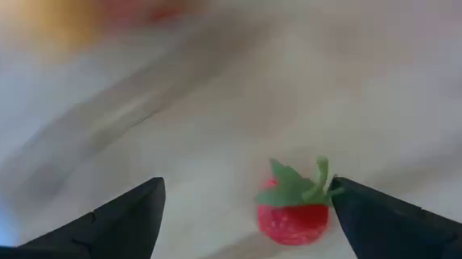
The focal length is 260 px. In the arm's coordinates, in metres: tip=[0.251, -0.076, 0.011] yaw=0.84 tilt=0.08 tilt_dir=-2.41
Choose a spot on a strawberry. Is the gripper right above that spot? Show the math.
Strawberry: at (292, 199)
Spot straight below the gripper: (257, 165)
Gap right in the image ≈ 0.018 m
Gap up in the image ≈ -0.014 m
Image right, in the arm's axes = (cos(yaw), sin(yaw)) = (cos(0.84), sin(0.84)) = (0.667, 0.745)
Image up, in the arm's axes = (-sin(yaw), cos(yaw)) = (-0.745, 0.667)
Move = gap right × image right + gap up × image up = 0.018 × (0.667, 0.745) + (-0.014) × (-0.745, 0.667) = (0.022, 0.004) m
New position = tip + move = (0.251, -0.076) + (0.022, 0.004) = (0.273, -0.072) m
Length of the move = √(0.022² + 0.004²) = 0.022 m
Lined up (within 0.02 m)? 0.022 ≥ 0.02, so no
